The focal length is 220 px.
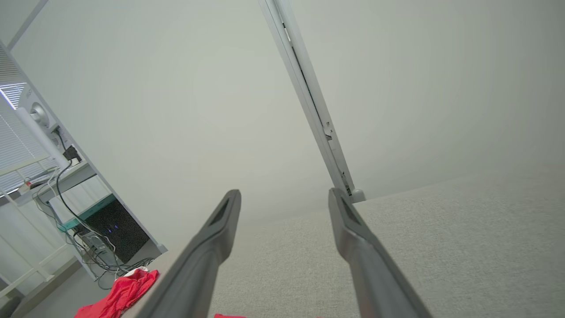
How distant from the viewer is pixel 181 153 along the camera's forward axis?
849 millimetres

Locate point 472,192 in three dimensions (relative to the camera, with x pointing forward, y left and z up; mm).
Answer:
(365, -327, -28)

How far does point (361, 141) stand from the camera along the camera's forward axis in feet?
2.254

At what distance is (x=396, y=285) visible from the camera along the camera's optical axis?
0.205 feet

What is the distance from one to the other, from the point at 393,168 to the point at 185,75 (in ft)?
2.449

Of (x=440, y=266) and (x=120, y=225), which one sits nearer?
(x=440, y=266)

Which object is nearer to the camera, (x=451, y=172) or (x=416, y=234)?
(x=416, y=234)

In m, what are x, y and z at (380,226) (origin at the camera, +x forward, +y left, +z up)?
(0.380, -0.172, -0.088)

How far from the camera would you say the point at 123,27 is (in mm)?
680

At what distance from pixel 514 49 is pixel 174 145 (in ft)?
3.472

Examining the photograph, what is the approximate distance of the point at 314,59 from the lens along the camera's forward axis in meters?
0.611

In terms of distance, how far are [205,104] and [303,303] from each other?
0.672 meters

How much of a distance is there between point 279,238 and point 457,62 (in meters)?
0.623

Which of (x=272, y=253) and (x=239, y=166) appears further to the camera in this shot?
(x=239, y=166)

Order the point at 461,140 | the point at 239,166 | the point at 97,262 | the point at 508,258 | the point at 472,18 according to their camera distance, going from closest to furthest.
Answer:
1. the point at 508,258
2. the point at 472,18
3. the point at 461,140
4. the point at 239,166
5. the point at 97,262

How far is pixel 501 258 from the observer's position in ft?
0.815

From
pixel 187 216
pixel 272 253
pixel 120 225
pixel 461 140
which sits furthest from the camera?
pixel 120 225

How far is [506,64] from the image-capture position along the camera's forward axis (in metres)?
0.509

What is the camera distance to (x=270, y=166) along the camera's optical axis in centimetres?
79.0

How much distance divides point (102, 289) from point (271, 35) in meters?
2.029

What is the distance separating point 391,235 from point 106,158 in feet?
3.728

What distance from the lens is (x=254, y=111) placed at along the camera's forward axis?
71.3 cm

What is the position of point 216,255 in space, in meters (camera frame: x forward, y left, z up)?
(0.076, 0.023, -0.028)
